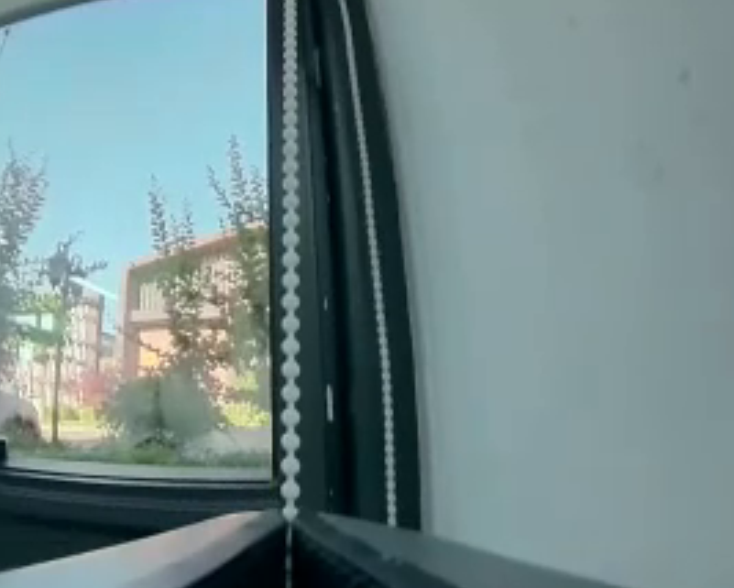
**Depth check: is the point at (265,70) in front of the point at (191,476) from the camera's point of view? Write 1 for yes and 0 for no.**
0

**Roughly how far is the point at (265,70) from the point at (191,476) in the actual scene? Reply in plain English.**
roughly 36.3 centimeters

**Does the point at (12,350) or the point at (94,482) sit farther from the camera? Reply in plain English.**
The point at (12,350) lies farther out.

**Give me the range from the camera to the point at (334,441). Reply in plain English.**
25.3 centimeters.

**What's the camera's distance to the point at (177,342)? Reply in plain English.**
It's about 31.0 centimeters away.

**I want to know how far the point at (103,119) is from the camera. Reply in plain English.**
About 33.5 centimeters.

